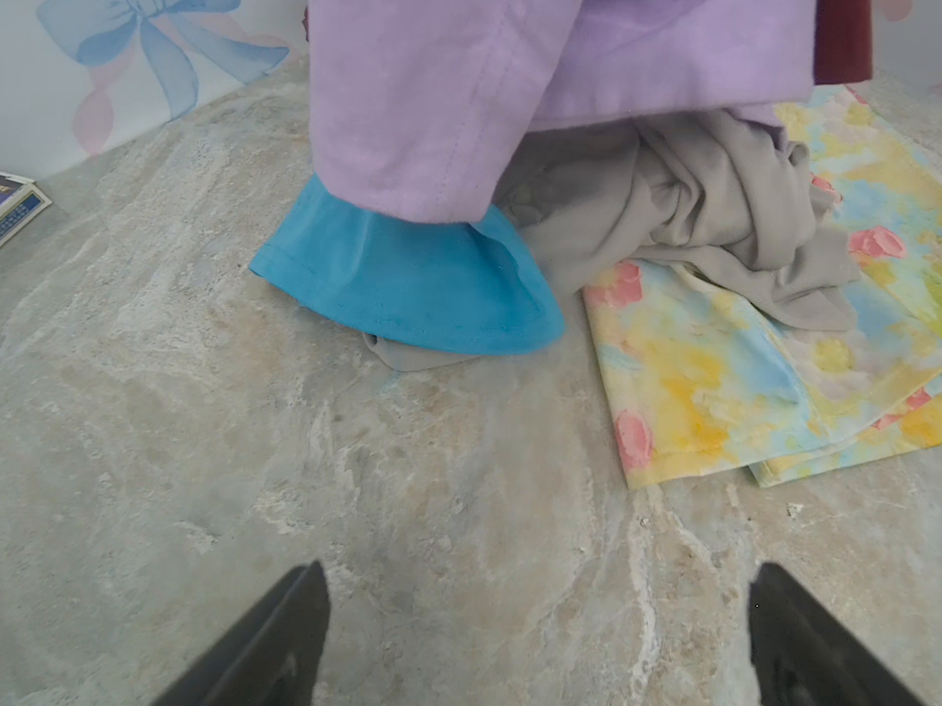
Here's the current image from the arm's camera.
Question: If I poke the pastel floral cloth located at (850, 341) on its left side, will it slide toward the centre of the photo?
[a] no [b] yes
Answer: a

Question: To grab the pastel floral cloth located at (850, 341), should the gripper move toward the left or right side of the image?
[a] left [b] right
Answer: b

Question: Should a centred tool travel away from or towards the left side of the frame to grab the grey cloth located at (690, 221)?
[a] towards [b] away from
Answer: b

